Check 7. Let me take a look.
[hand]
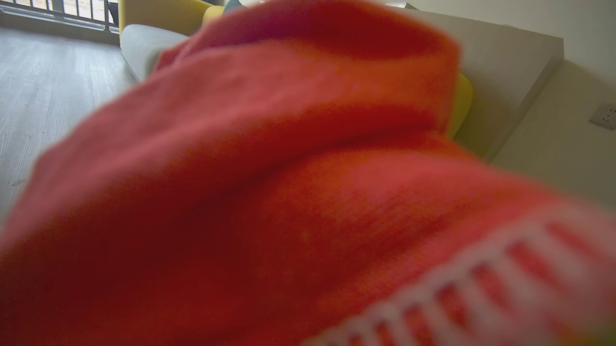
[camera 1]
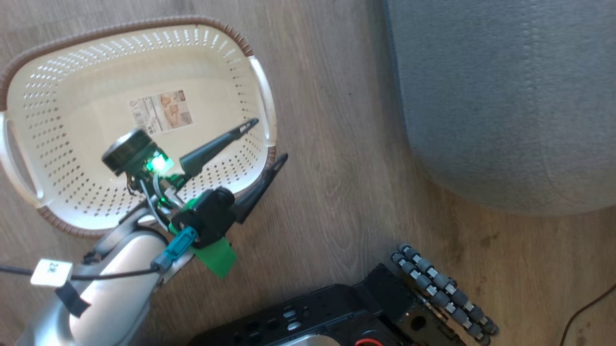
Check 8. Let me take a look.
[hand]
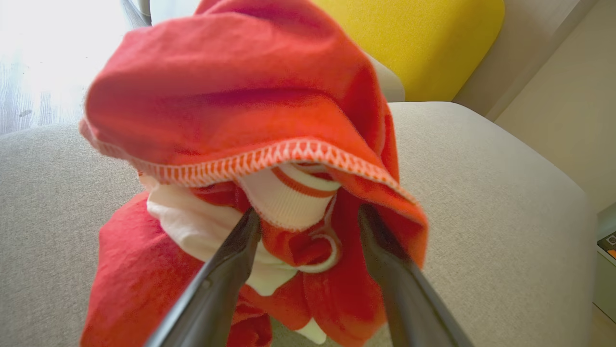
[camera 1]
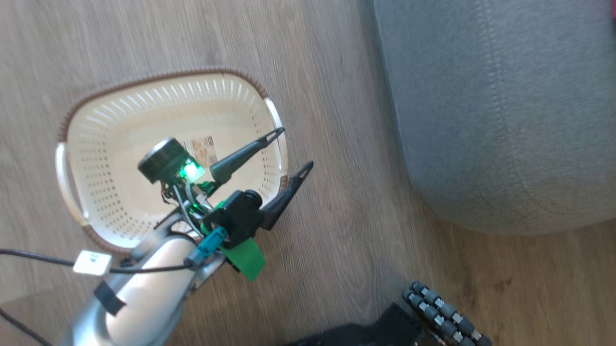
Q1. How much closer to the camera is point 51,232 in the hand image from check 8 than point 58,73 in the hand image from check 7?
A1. 30.2 in.

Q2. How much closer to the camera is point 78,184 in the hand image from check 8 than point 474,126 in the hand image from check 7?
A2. 6.4 in.

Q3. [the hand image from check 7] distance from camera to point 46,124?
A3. 34.2 in.

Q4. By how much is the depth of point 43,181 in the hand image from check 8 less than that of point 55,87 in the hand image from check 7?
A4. 22.7 in.

